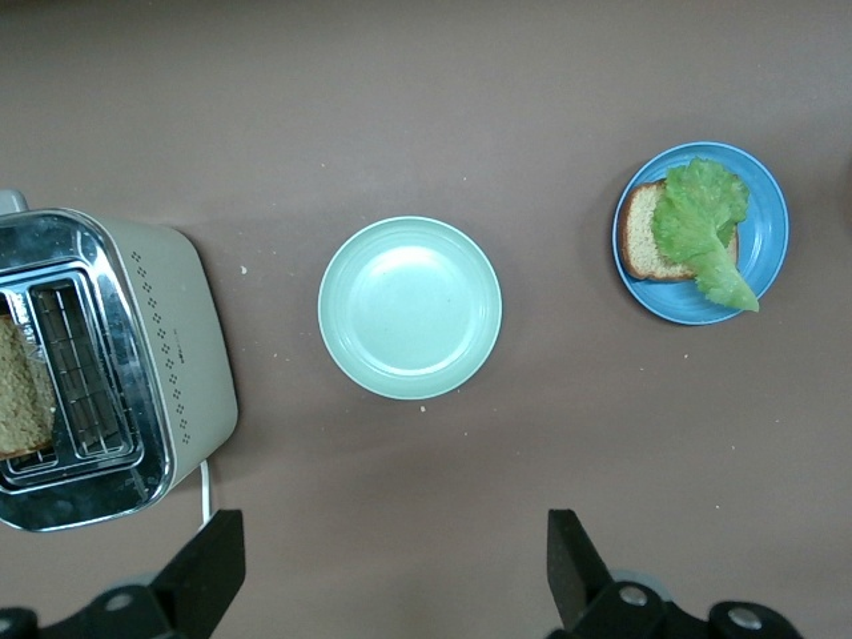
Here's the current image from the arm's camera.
For a narrow frame that holds only half the photo, left or right, which half should go in so the toaster is included?
=> Left.
If air were blown at the toaster from the photo's middle outward, which way would the toaster be pushed, left or right?
=> Left.
